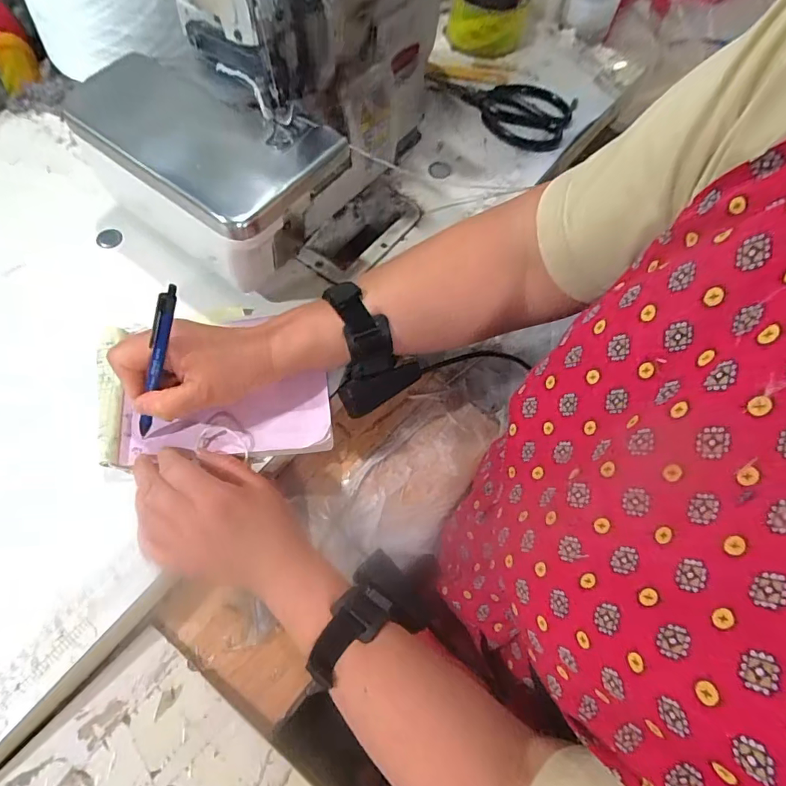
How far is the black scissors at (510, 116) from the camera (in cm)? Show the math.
Opposite edges: (429, 84), (572, 120)
Actual size across the line of sight ≈ 17.8 cm
Size in pixels = √((572 - 429)² + (120 - 84)²) = 147 px
Focal length ≈ 460 px
Depth = focal length · actual size / size in pixels = 460 · 17.8 / 147 = 55.7 cm
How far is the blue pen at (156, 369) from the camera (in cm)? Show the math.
Opposite edges: (168, 286), (146, 436)
Actual size across the line of sight ≈ 11.4 cm
Size in pixels = √((168 - 146)² + (436 - 286)²) = 152 px
Depth = focal length · actual size / size in pixels = 460 · 11.4 / 152 = 34.5 cm
